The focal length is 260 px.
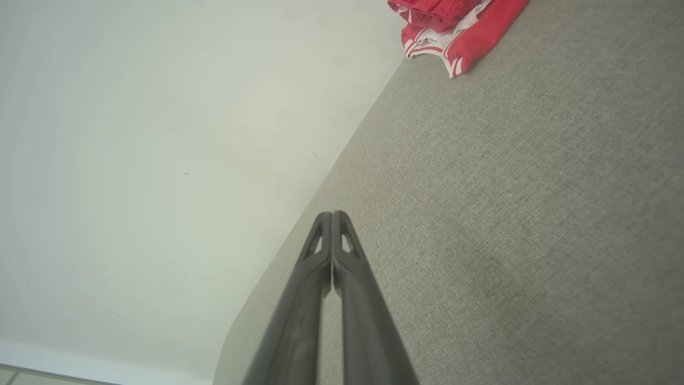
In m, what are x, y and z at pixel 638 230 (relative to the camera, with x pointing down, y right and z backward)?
(0.009, 0.134, -0.112)

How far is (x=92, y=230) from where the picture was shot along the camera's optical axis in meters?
0.67

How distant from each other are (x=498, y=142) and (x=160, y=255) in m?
0.85

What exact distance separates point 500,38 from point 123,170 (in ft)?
2.50

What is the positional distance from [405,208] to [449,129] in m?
0.09

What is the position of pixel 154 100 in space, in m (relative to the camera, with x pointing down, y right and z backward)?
(-0.232, -0.395, -0.535)

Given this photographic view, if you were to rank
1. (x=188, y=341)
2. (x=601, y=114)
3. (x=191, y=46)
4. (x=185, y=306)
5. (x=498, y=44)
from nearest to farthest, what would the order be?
(x=601, y=114)
(x=498, y=44)
(x=191, y=46)
(x=185, y=306)
(x=188, y=341)

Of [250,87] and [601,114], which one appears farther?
[250,87]

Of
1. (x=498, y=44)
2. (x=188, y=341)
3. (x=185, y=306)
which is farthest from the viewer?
(x=188, y=341)

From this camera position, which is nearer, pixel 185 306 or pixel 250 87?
pixel 250 87

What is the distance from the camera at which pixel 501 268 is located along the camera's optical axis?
0.16 metres

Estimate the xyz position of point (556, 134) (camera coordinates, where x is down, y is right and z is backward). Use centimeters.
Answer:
(-4.8, 13.2, -16.0)

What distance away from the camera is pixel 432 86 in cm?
31.1

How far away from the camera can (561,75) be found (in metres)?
0.17

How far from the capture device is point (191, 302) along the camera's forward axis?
0.83 m

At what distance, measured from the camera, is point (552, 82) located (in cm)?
17.5

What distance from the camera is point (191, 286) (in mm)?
794

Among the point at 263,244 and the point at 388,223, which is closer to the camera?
the point at 388,223

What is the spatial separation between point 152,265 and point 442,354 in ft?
2.79

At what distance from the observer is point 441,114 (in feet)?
0.88

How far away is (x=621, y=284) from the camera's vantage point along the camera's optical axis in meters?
0.11

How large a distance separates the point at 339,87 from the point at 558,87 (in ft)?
1.49

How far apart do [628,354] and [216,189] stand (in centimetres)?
70.4
